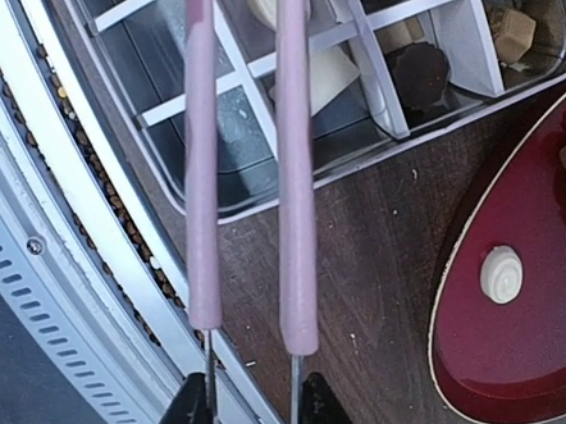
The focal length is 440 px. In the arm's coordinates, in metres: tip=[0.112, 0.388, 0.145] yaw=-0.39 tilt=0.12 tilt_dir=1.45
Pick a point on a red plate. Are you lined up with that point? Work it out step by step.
Red plate: pixel (533, 359)
Spot straight below the gripper: (261, 189)
Offset right in the picture ≈ 0.211 m
Offset up in the picture ≈ -0.151 m
Picture right, in the arm's axes = (cos(yaw), sin(yaw)) = (cos(-0.39), sin(-0.39)) = (0.925, -0.380)
Picture up, in the arm's axes = (-sin(yaw), cos(yaw)) = (0.380, 0.925)
Move = offset right × picture right + offset up × picture up = 0.211 × (0.925, -0.380) + (-0.151) × (0.380, 0.925) = (0.138, -0.220) m
New position = tip + move = (0.112, 0.388) + (0.138, -0.220) = (0.250, 0.168) m
Length of the move = √(0.138² + (-0.220)²) = 0.260 m
Lined up (within 0.02 m)? 0.260 ≥ 0.02, so no
